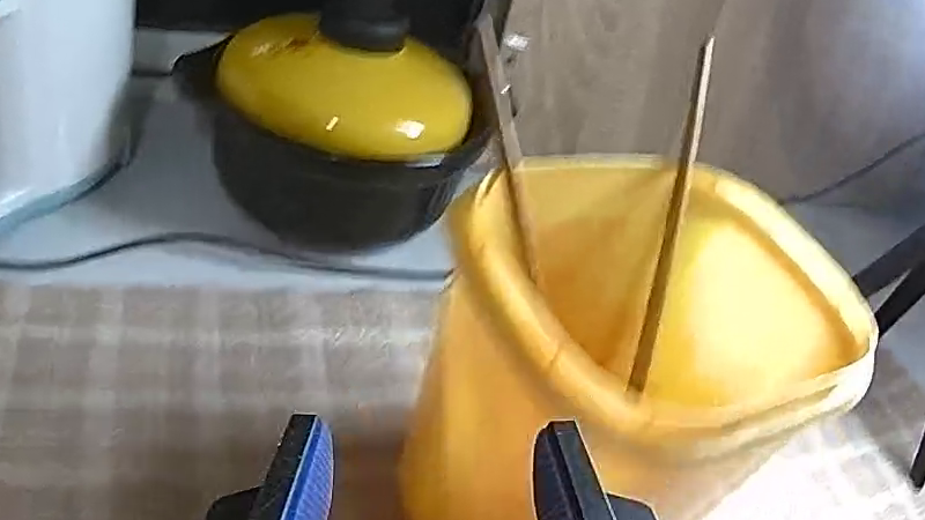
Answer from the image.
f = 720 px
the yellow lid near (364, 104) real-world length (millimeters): 142
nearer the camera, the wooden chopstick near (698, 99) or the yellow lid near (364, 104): wooden chopstick
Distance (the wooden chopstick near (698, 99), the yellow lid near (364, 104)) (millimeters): 164
